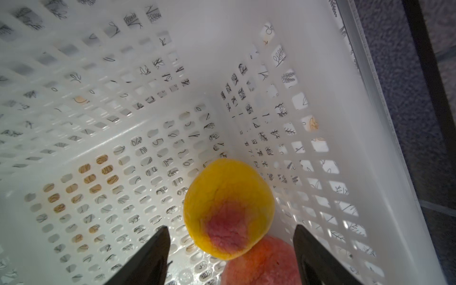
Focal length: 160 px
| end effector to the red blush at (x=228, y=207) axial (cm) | 0.8 |
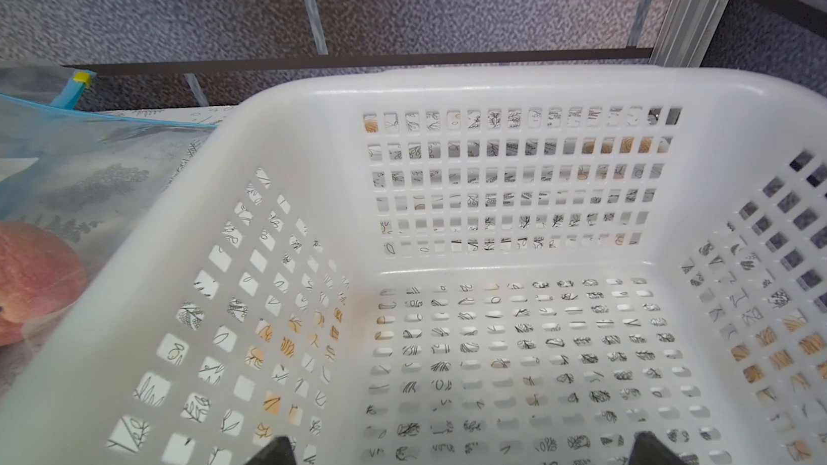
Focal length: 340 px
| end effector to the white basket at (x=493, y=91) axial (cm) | 13.3 |
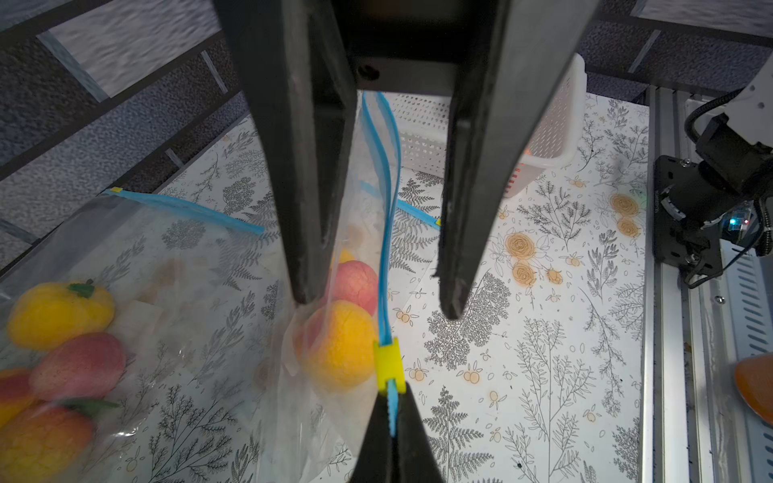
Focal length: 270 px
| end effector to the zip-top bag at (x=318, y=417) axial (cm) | 11.0 |
